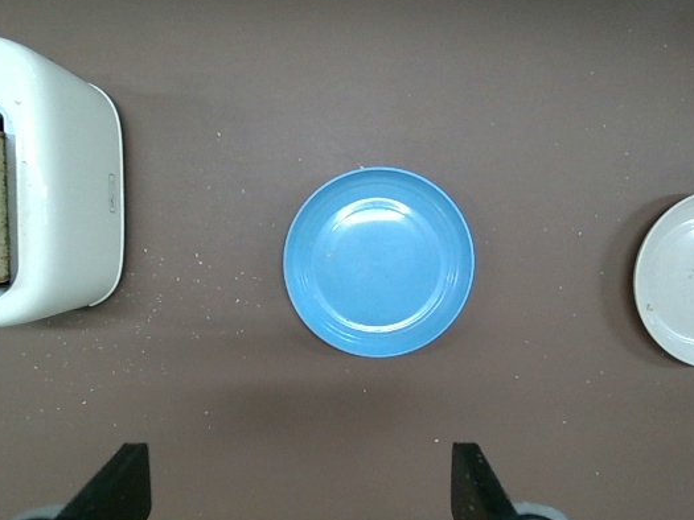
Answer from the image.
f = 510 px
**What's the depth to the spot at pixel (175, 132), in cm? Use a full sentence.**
Looking through the camera, the spot at pixel (175, 132) is about 53.1 cm away.

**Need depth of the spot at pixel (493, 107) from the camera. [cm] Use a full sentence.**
From the viewpoint of this photo, the spot at pixel (493, 107) is 55.5 cm away.

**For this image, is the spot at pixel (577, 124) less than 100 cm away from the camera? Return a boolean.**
true

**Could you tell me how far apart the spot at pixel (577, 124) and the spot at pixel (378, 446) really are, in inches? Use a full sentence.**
Going straight from the spot at pixel (577, 124) to the spot at pixel (378, 446) covers 16.4 in.

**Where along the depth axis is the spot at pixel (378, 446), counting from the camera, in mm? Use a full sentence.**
The z-distance from the camera to the spot at pixel (378, 446) is 571 mm.

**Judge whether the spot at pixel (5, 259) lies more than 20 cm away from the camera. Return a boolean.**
true

